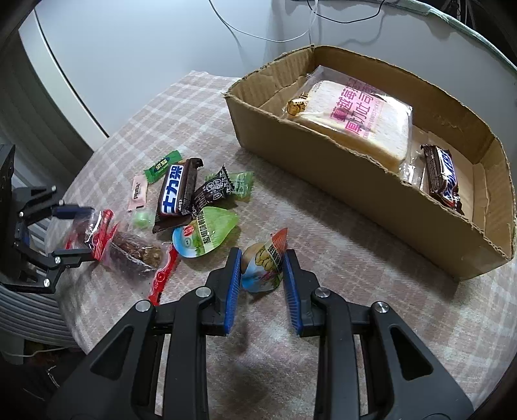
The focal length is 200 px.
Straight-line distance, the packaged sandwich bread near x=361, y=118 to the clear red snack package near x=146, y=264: 20.8 cm.
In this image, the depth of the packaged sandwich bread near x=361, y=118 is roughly 13.9 cm.
